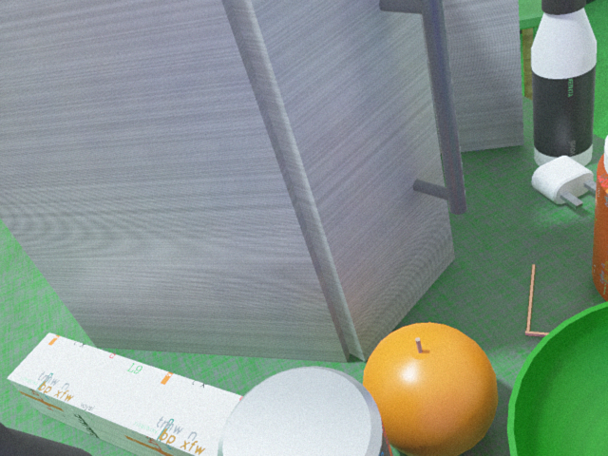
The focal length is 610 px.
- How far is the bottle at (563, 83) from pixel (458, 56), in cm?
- 8.8 cm
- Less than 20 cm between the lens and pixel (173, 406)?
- No
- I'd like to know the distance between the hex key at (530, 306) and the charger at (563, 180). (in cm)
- 11.5 cm
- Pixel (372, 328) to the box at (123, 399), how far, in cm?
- 16.8 cm
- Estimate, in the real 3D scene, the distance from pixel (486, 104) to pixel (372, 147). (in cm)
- 22.3 cm
